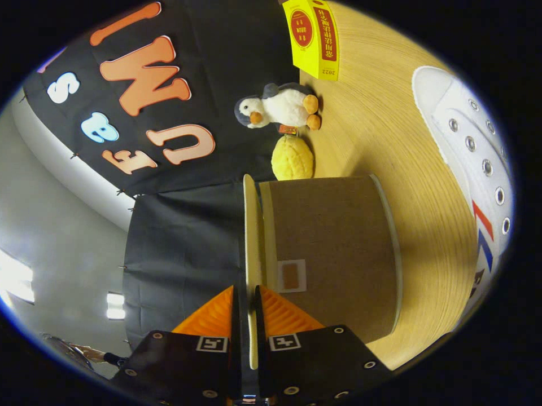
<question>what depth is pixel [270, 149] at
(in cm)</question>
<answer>Approx. 93.6 cm.</answer>
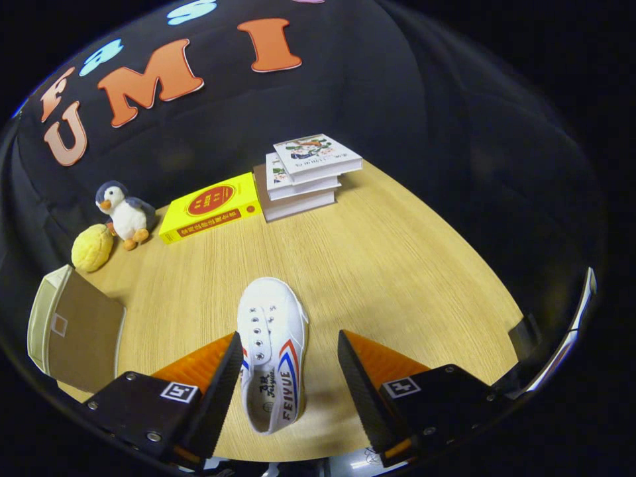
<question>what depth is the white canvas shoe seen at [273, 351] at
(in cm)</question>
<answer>Approx. 19.4 cm.</answer>
